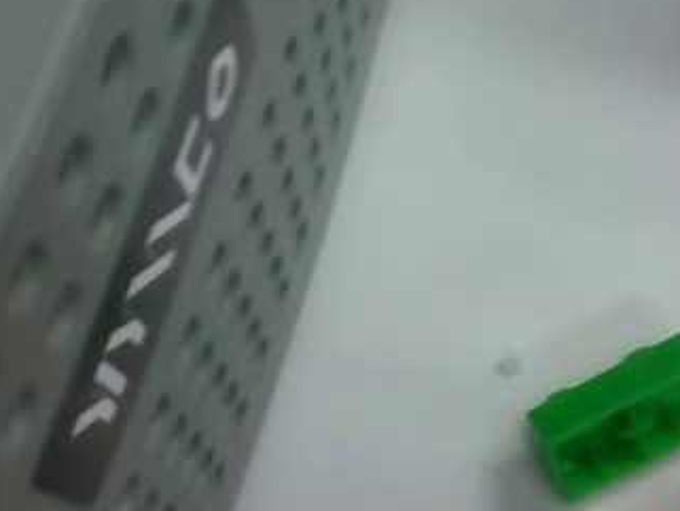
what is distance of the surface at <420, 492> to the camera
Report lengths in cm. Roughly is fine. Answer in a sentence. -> The surface at <420, 492> sits 23 cm from the camera.
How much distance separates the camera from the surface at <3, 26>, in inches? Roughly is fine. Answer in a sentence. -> The surface at <3, 26> is at a depth of 3 in.
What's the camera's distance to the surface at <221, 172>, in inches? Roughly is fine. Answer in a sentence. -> The depth of the surface at <221, 172> is 6 in.
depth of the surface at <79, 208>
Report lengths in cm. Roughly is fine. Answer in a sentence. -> The range from the camera to the surface at <79, 208> is 12 cm.
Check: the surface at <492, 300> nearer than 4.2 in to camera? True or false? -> False
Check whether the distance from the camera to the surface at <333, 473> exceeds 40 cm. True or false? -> False
